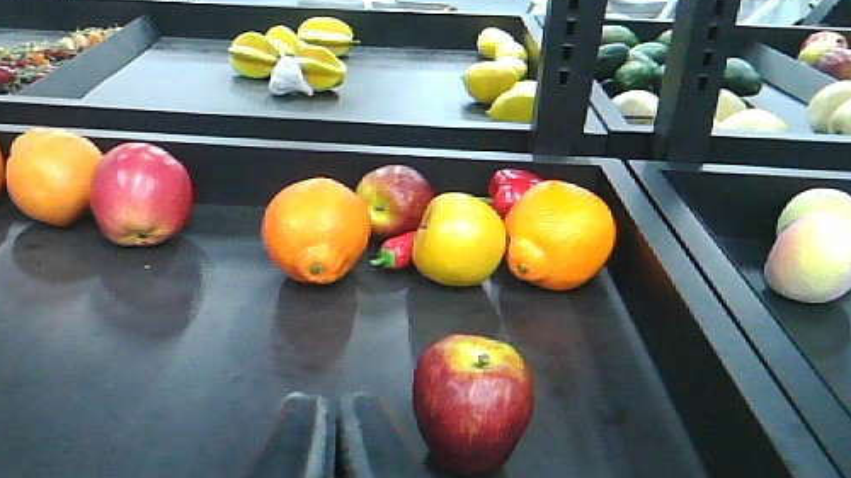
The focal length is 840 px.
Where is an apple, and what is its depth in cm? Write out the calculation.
Pixel: (470, 402)
Endpoints: (474, 335), (474, 475)
Size in pixels = 475 - 335 = 140 px
Actual size ≈ 8.5 cm
Distance from the camera = focal length × actual size / size in pixels = 840 × 8.5 / 140 = 51.0 cm
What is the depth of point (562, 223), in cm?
72.3
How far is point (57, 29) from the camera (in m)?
1.667
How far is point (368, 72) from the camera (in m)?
1.458
